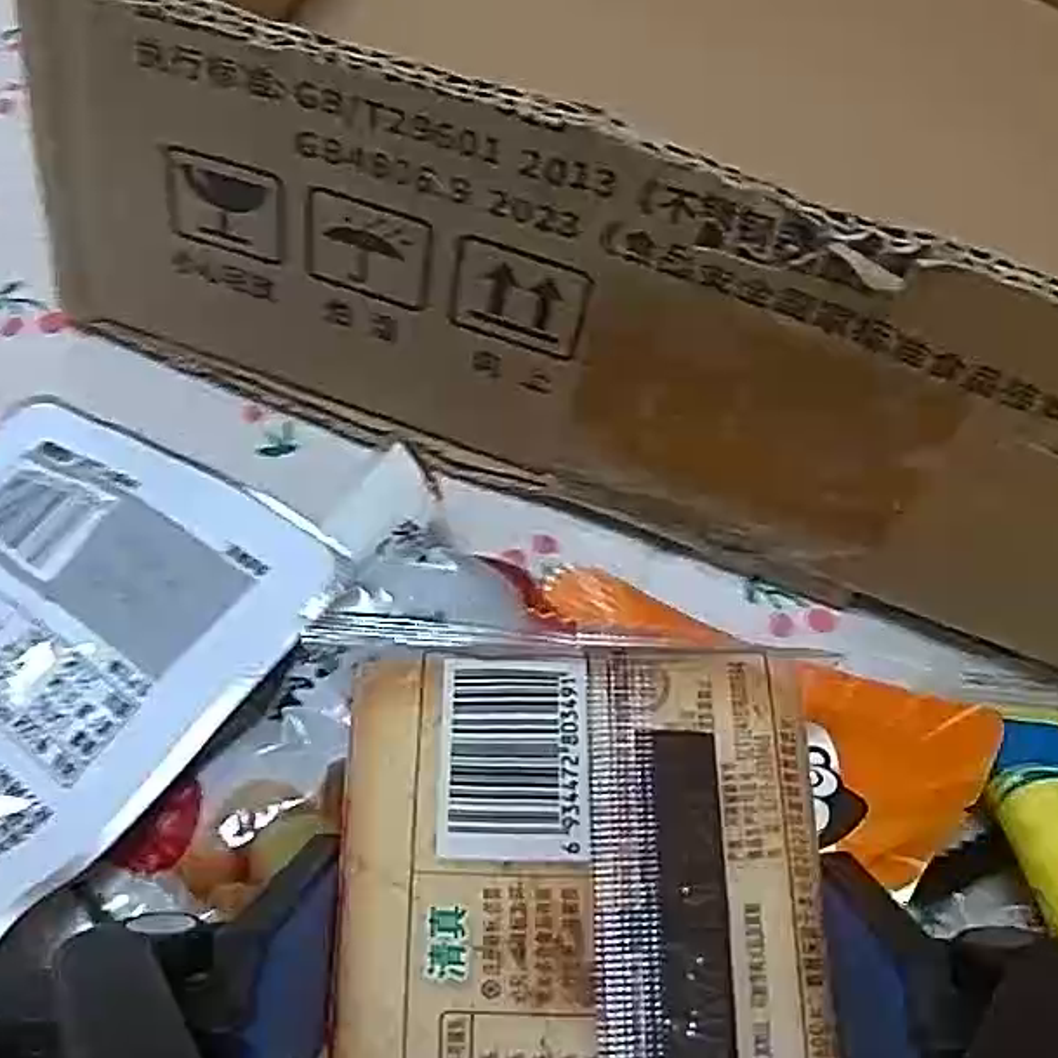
To reach the cardboard box at <711, 106>, the barcode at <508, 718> would have to move horizontally in the image, toward the right.
the depth move for the cardboard box at <711, 106> to reach the barcode, relative to the camera, is closer
Vertical direction in the photo, the barcode to the cardboard box at <711, 106>: up.
